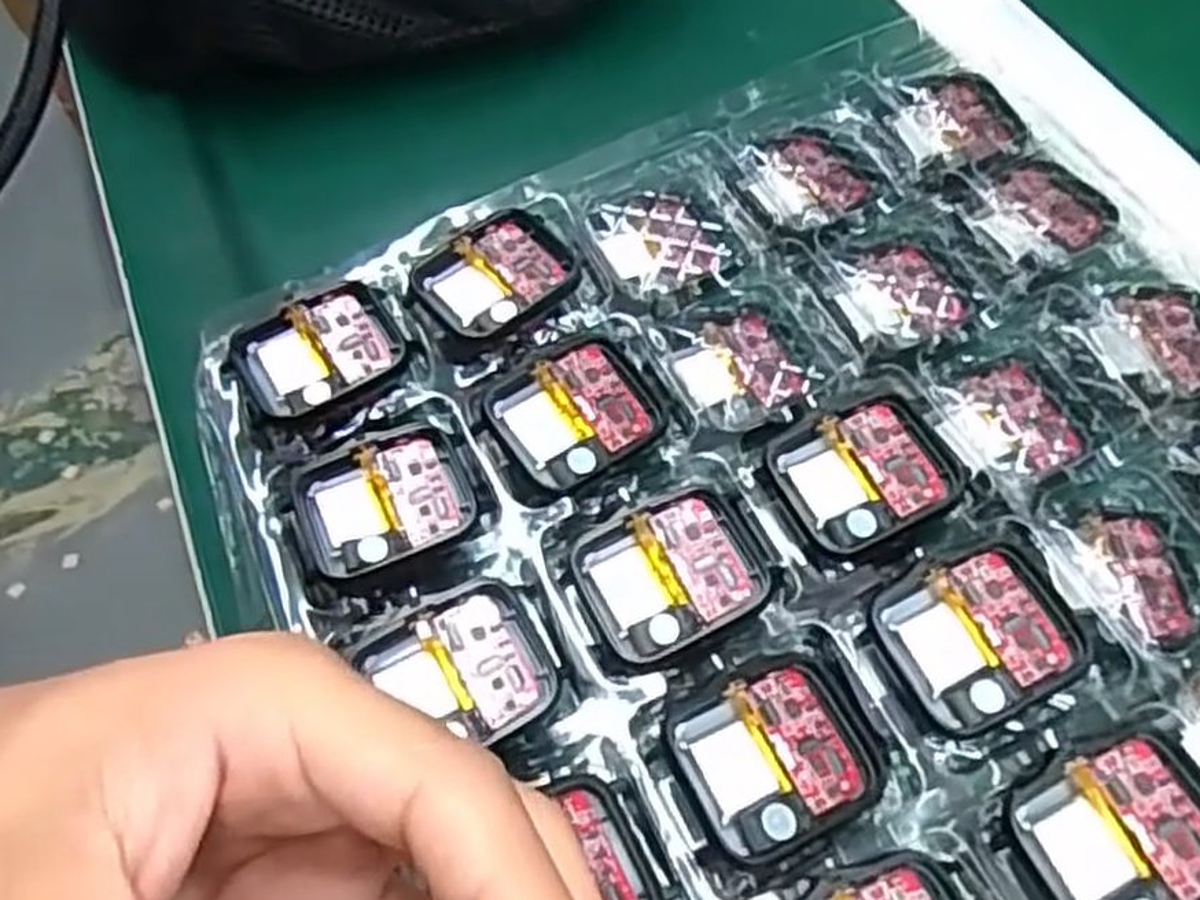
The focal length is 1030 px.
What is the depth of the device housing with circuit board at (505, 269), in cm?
29.7
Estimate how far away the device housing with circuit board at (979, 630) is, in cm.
23.9
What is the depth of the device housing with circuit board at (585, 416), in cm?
27.4
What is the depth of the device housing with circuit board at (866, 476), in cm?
26.4
